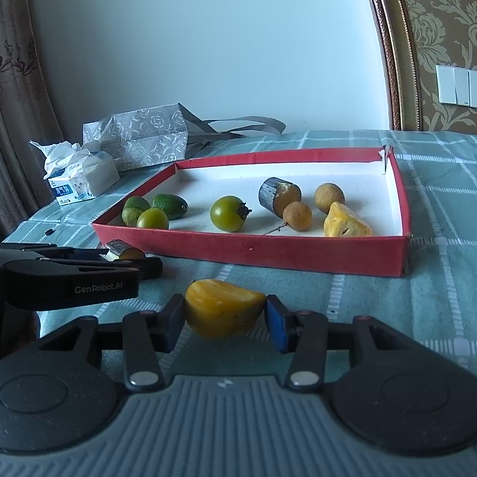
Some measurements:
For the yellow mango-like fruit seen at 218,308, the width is 3.7 cm.
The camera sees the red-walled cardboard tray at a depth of 29.8 cm.
